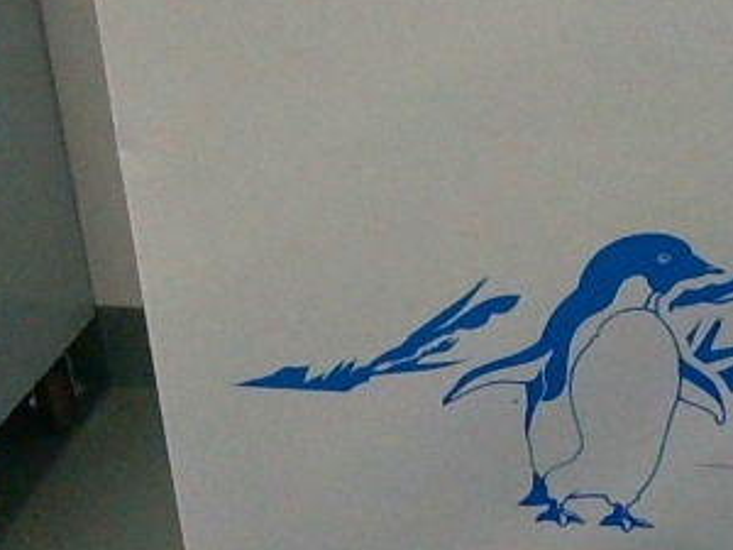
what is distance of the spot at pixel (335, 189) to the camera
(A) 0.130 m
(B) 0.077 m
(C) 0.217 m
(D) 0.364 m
(D) 0.364 m
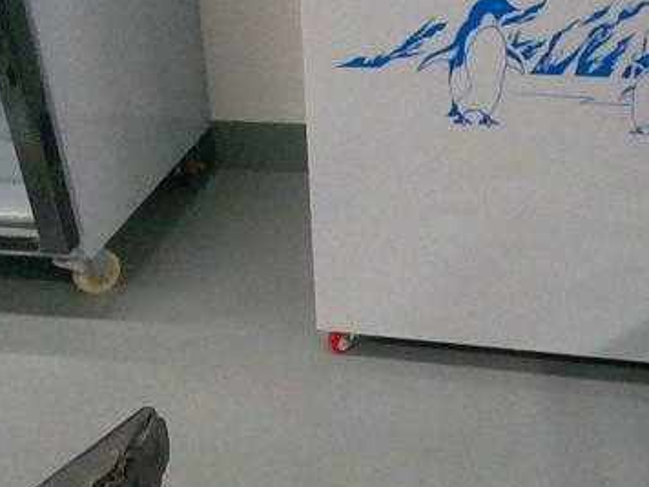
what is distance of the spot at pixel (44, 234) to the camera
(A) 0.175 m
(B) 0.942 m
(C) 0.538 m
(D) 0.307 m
(B) 0.942 m
